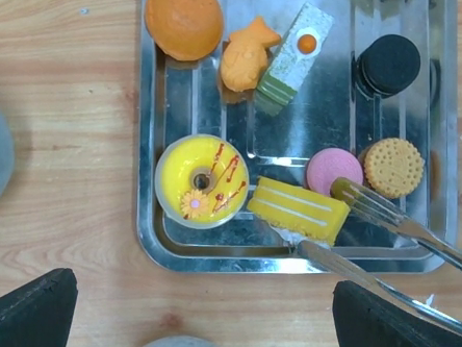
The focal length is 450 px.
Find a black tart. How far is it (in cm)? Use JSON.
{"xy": [388, 65], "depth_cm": 35.8}
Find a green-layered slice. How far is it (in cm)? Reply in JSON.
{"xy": [291, 45], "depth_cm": 32.1}
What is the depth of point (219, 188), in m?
0.322
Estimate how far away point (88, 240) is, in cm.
34.2
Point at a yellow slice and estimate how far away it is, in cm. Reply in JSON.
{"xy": [299, 209], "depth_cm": 33.1}
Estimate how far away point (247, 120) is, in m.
0.358
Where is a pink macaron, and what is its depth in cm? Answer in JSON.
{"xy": [331, 166], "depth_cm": 35.5}
